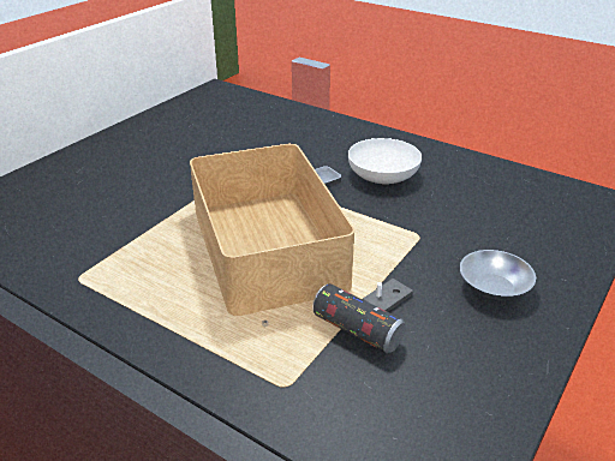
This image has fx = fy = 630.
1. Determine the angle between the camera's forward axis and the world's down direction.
~55°
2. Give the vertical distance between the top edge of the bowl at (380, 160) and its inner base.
~1.9 inches
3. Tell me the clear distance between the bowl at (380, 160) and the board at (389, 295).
~10.9 inches
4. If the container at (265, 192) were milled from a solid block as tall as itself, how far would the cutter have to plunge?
~4.3 inches
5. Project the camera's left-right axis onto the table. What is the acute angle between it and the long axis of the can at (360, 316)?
~39°
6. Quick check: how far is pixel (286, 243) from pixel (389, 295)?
~8.8 inches
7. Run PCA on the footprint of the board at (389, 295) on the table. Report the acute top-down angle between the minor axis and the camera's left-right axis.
~47°
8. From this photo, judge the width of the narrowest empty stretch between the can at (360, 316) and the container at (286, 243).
~0.7 inches
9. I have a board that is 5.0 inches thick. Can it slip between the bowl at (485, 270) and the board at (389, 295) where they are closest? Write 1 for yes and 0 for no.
0
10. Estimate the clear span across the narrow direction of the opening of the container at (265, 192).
~7.8 inches
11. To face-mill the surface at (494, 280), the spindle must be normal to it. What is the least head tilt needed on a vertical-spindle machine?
~1°
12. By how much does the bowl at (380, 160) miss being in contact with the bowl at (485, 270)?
~10.1 inches
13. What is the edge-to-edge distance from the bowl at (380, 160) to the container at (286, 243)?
~4.7 inches
